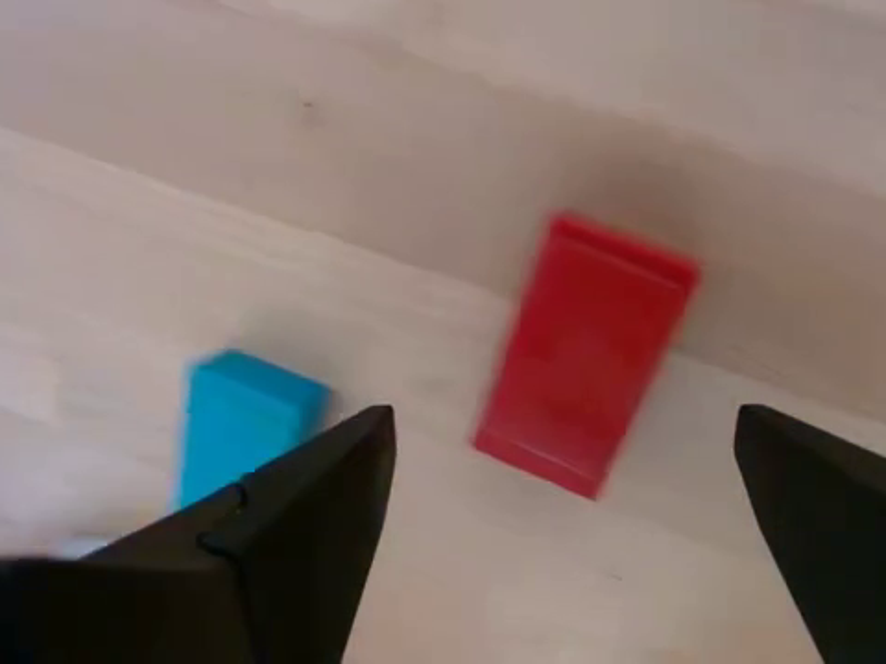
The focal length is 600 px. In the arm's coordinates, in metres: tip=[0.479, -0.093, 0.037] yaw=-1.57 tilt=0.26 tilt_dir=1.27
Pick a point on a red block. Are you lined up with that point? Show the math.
Red block: at (613, 284)
Going straight down, the gripper lands at: (595, 376)
Gap right in the image ≈ 0.003 m
Gap up in the image ≈ 0.021 m
Image right, in the arm's axes = (cos(yaw), sin(yaw)) = (cos(-1.57), sin(-1.57)) = (0.001, -1.000)
Image up, in the arm's axes = (-sin(yaw), cos(yaw)) = (1.000, 0.001)
Move = gap right * image right + gap up * image up = 0.003 * (0.001, -1.000) + 0.021 * (1.000, 0.001) = (0.021, -0.003) m
New position = tip + move = (0.479, -0.093) + (0.021, -0.003) = (0.500, -0.096) m
Length of the move = sqrt(0.021^2 + (-0.003)^2) = 0.021 m
Lined up (within 0.02 m)? 0.021 >= 0.02, so no
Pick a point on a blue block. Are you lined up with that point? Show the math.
Blue block: at (255, 406)
Going straight down, the gripper lands at: (595, 376)
Gap right in the image ≈ -0.089 m
Gap up in the image ≈ -0.016 m
Image right, in the arm's axes = (cos(yaw), sin(yaw)) = (cos(-1.57), sin(-1.57)) = (0.001, -1.000)
Image up, in the arm's axes = (-sin(yaw), cos(yaw)) = (1.000, 0.001)
Move = gap right * image right + gap up * image up = -0.089 * (0.001, -1.000) + (-0.016) * (1.000, 0.001) = (-0.016, 0.089) m
New position = tip + move = (0.479, -0.093) + (-0.016, 0.089) = (0.463, -0.004) m
Length of the move = sqrt((-0.016)^2 + 0.089^2) = 0.090 m
Lined up (within 0.02 m)? 0.090 >= 0.02, so no
